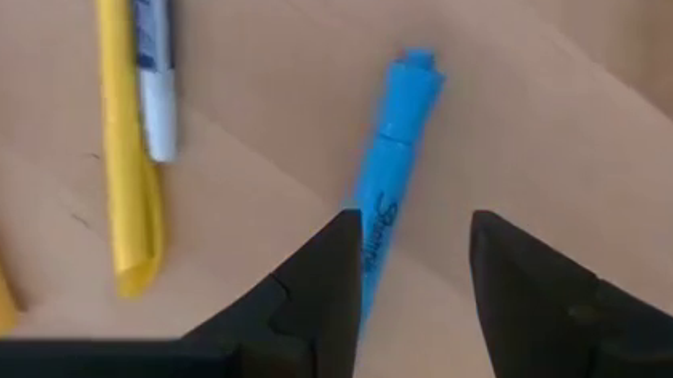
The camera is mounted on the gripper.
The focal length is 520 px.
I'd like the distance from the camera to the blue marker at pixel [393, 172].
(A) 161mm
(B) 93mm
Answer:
A
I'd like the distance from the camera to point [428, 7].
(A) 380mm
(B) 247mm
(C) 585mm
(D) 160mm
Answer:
D
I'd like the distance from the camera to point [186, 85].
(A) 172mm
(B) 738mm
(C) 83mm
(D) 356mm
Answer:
A
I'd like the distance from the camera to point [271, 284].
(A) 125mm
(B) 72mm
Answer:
B
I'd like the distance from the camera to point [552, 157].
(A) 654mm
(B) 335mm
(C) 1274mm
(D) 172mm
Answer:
D
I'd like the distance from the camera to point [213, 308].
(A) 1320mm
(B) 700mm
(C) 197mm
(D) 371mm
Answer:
C
